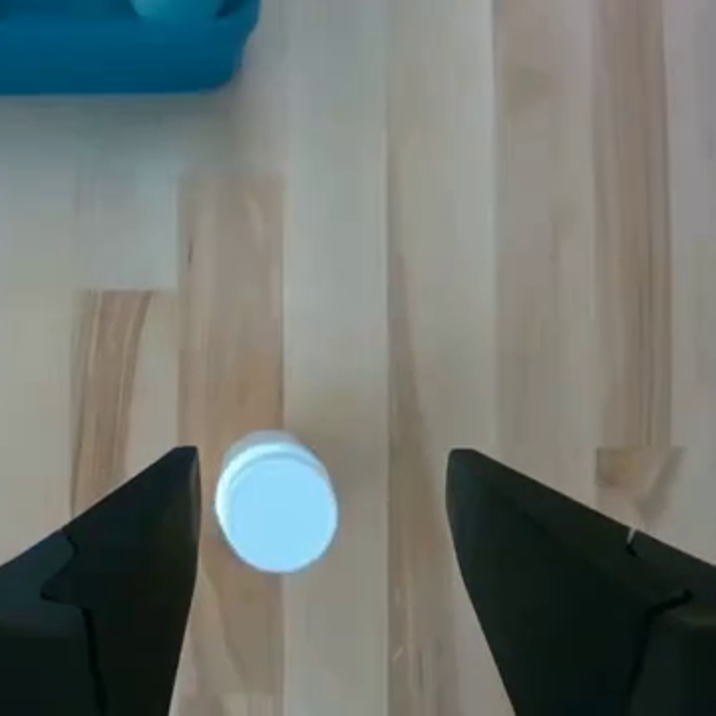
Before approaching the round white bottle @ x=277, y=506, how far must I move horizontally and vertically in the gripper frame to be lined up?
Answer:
left by 0.3in, down by 2.1in
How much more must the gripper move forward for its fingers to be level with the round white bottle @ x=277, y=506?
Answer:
3.0in
